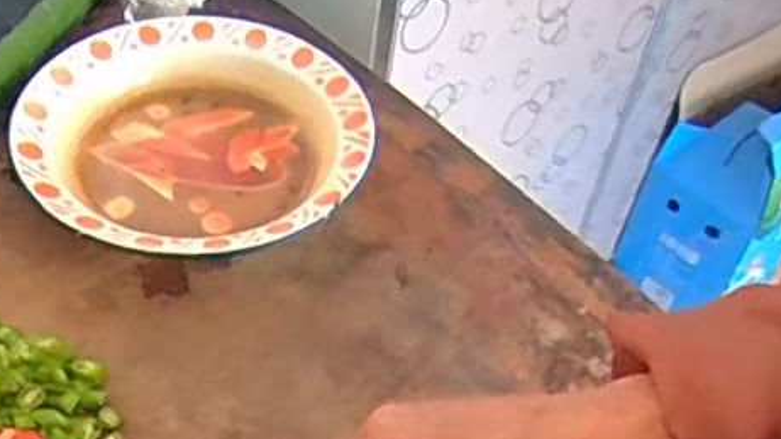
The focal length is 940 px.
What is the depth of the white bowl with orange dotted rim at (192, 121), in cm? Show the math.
Edges: (8, 134), (376, 134)
Real span ≈ 22.5 cm
Apparent span = 376 - 8 = 368 px
Distance = focal length * real span / apparent span = 940 * 22.5 / 368 = 57.5 cm
